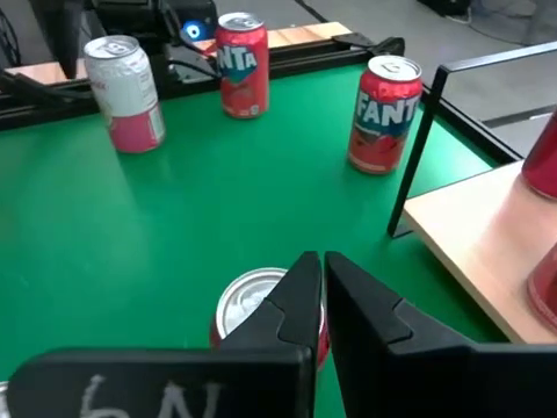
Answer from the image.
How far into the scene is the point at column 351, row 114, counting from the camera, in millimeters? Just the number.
532
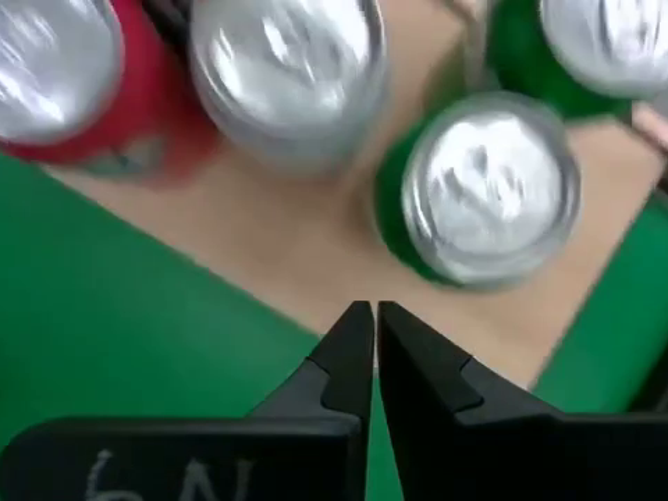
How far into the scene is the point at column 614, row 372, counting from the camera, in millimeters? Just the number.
314
